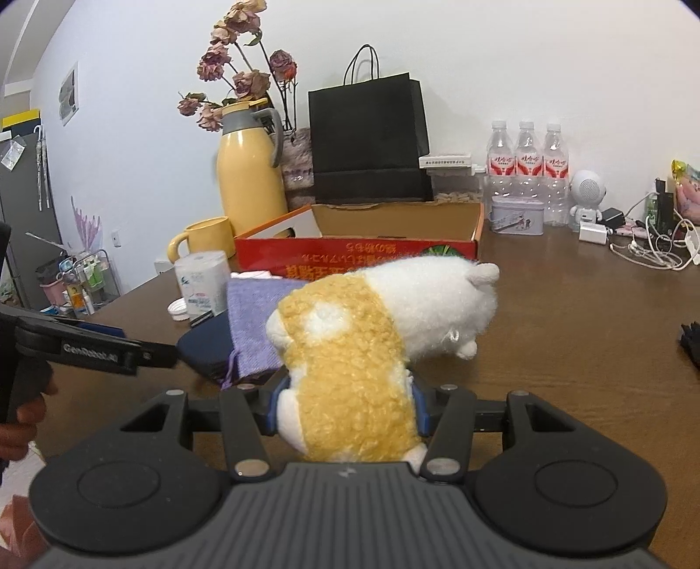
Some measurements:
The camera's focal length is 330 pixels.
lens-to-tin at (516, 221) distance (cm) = 54.6
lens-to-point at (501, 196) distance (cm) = 58.8
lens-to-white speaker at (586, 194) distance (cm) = 51.5
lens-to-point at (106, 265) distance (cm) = 147.4
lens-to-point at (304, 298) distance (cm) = 12.9
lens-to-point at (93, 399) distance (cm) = 24.0
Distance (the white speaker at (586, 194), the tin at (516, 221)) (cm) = 18.6
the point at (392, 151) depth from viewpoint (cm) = 61.3
